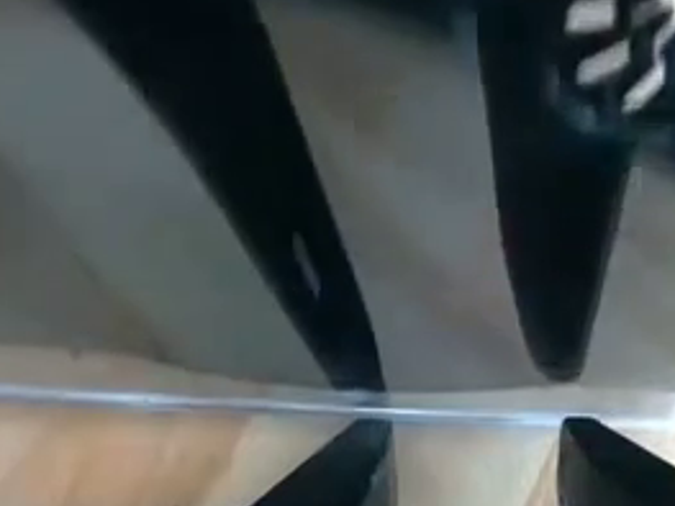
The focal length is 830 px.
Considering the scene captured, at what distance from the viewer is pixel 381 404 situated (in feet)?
0.33

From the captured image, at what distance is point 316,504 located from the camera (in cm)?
7.8

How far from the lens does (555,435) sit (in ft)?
0.37

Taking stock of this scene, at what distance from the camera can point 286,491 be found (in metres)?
0.08

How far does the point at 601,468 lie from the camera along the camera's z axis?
3.37 inches
